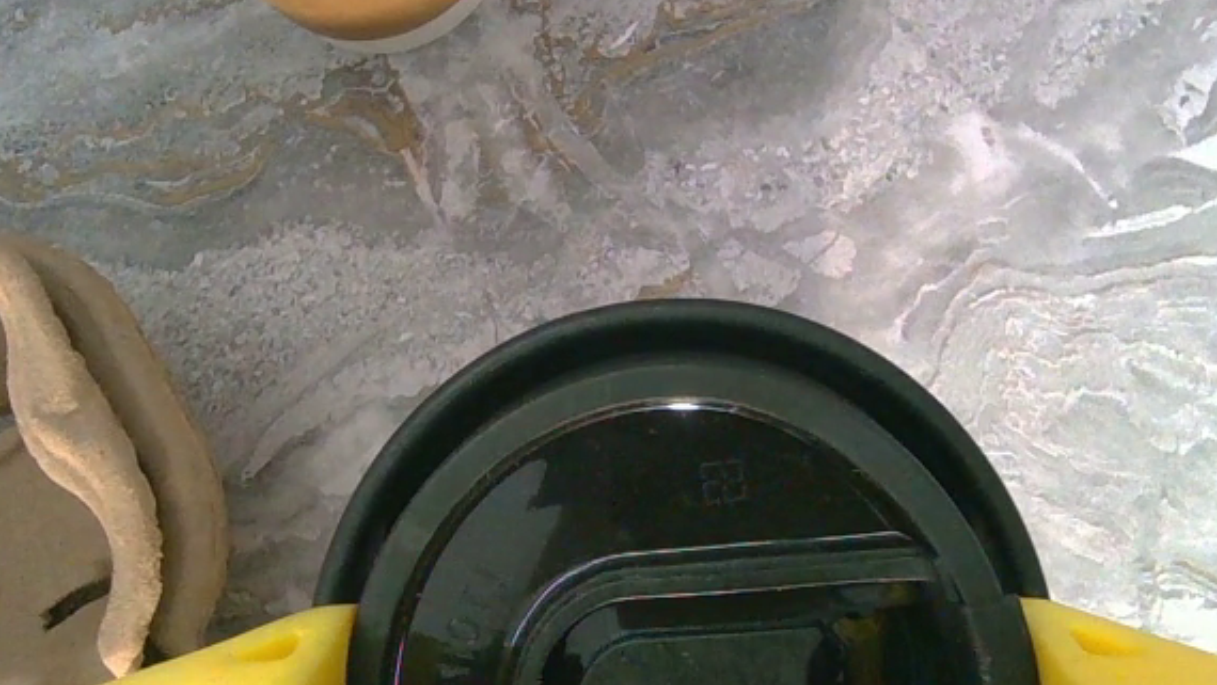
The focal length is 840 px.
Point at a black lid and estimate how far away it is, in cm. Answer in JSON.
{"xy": [686, 572], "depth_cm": 8.7}
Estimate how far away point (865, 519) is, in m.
0.087
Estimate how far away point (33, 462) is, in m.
0.190
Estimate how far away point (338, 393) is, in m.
0.205
